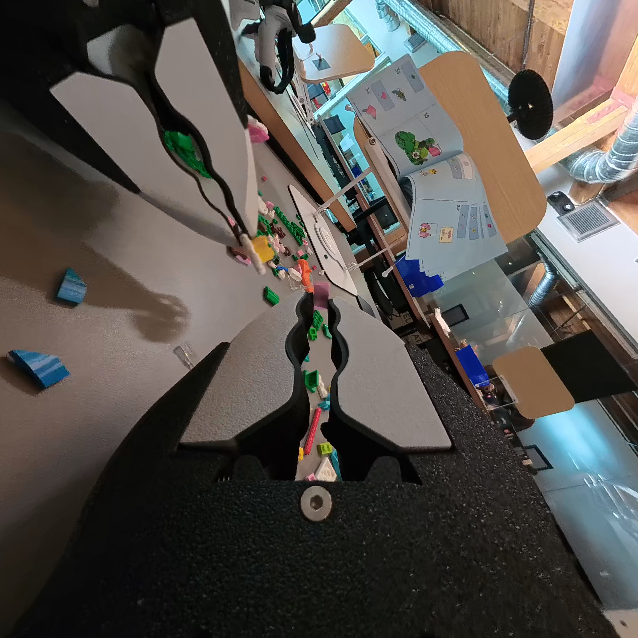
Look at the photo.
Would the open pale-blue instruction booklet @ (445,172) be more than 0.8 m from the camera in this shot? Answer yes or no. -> no
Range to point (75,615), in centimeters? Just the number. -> 3.7
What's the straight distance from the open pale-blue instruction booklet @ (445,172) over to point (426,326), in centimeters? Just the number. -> 154.6
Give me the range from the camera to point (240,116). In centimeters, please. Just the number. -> 13.0
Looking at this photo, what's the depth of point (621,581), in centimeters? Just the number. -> 249.9
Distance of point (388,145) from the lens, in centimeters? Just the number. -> 45.9
